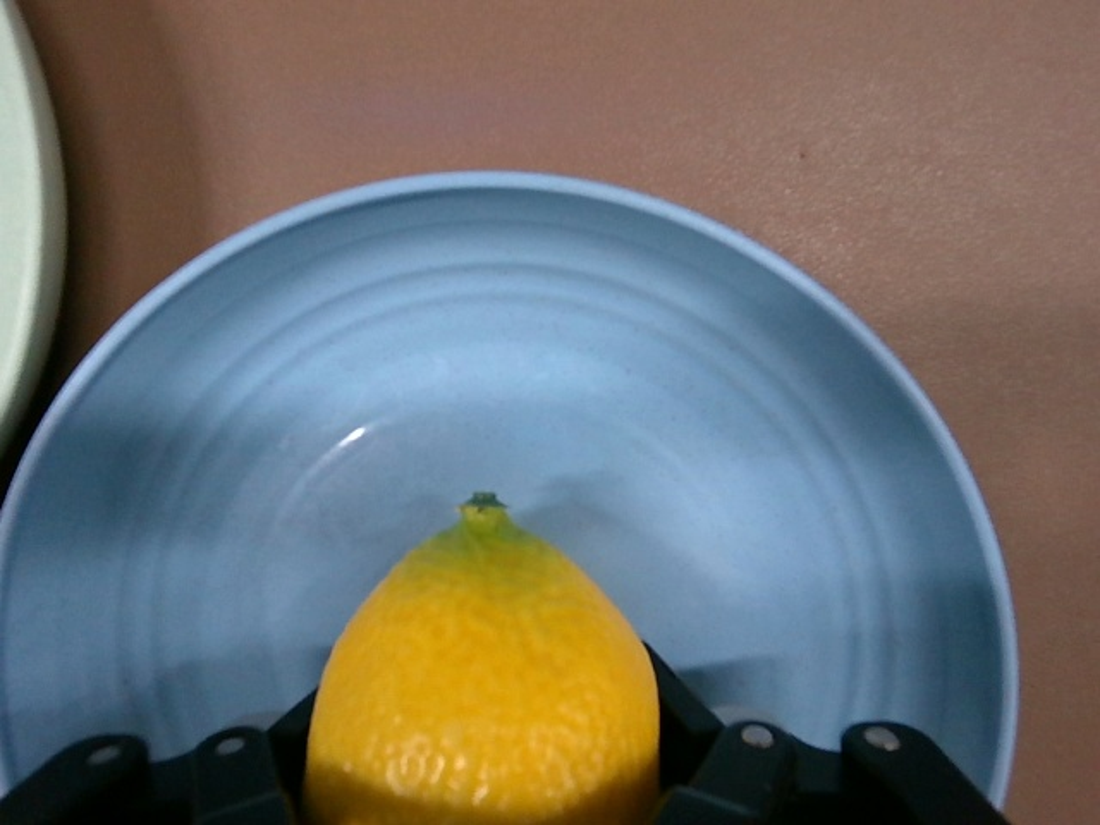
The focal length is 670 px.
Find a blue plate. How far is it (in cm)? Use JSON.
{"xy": [739, 447], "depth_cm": 13.5}
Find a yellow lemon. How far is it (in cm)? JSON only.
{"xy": [487, 688], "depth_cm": 9.4}
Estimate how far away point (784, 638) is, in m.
0.139
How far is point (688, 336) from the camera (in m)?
0.131
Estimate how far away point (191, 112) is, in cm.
14.3
